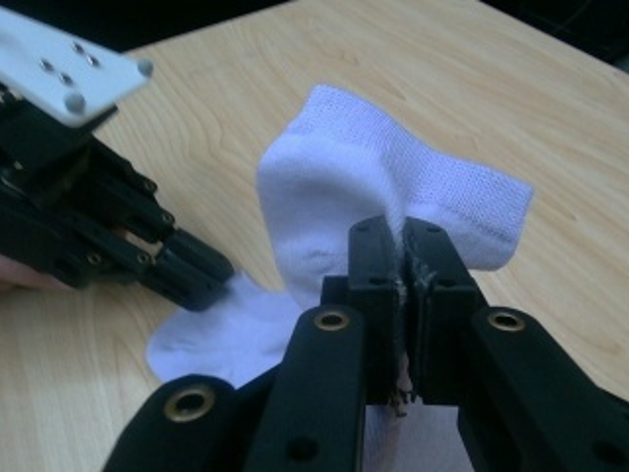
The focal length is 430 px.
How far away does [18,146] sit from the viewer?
0.602 feet

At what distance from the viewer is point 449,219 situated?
0.11 meters

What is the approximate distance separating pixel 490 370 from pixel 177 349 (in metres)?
0.21

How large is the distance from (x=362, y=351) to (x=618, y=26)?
1799mm

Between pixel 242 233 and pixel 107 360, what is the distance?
0.11 meters

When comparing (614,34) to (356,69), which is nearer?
(356,69)

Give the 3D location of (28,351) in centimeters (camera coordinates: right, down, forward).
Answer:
(-15.8, 6.4, 25.1)

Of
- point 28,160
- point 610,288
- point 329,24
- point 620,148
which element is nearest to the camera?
point 28,160

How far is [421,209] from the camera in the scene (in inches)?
4.28

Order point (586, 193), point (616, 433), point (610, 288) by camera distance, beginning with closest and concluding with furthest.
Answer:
point (616, 433) < point (610, 288) < point (586, 193)

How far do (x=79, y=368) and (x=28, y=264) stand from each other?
0.225 ft

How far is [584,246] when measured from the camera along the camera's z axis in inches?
10.24

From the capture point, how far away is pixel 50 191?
0.20 m

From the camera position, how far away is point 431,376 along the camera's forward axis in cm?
7.7

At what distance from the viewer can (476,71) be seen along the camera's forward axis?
392mm

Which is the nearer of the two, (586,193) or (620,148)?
(586,193)

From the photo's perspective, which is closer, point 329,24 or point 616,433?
point 616,433

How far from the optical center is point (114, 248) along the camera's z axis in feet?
0.69

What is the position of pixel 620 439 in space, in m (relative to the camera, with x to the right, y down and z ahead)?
(0.034, 0.023, 0.045)

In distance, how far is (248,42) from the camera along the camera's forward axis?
1.485ft

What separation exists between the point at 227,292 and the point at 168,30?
1.384ft

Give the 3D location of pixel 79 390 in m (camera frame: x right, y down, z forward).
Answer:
(-0.122, 0.081, 0.233)

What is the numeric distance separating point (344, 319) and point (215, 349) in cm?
18.3
